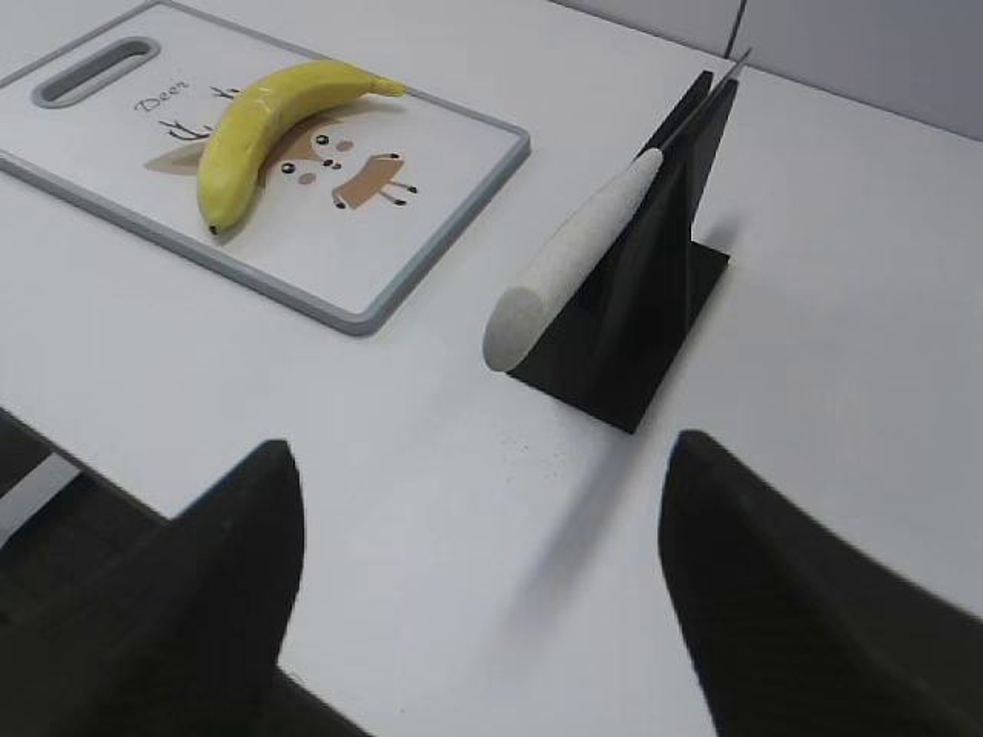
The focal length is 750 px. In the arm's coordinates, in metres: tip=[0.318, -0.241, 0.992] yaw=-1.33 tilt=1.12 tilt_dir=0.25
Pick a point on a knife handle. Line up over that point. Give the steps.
Knife handle: pixel (578, 254)
Where the gripper would land: below the image
Error right in the image: about 0.035 m
Error up in the image: about 0.142 m
Image right, in the arm's axes = (cos(yaw), sin(yaw)) = (cos(-1.33), sin(-1.33)) = (0.238, -0.971)
Image up, in the arm's axes = (-sin(yaw), cos(yaw)) = (0.971, 0.238)
Move = error right * image right + error up * image up = 0.035 * (0.238, -0.971) + 0.142 * (0.971, 0.238) = (0.146, 0.000) m
Goal = tip + move = (0.318, -0.241) + (0.146, 0.000) = (0.464, -0.241) m
Length of the move = sqrt(0.146^2 + 0.000^2) = 0.146 m
Lined up to begin with (within 0.02 m)? 0.146 >= 0.02, so no
